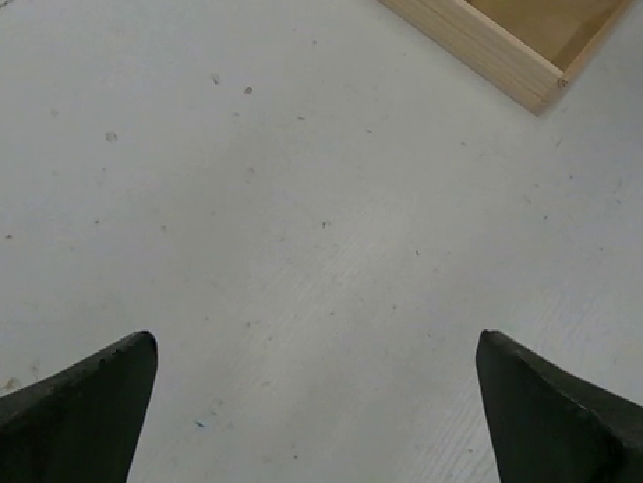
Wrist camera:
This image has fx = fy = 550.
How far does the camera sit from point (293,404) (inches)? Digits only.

13.9

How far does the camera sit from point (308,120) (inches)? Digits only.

16.8

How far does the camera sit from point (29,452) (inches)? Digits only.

3.5

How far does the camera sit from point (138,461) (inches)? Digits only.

13.2

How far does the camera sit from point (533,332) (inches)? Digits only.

15.0

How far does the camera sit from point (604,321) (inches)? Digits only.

15.3

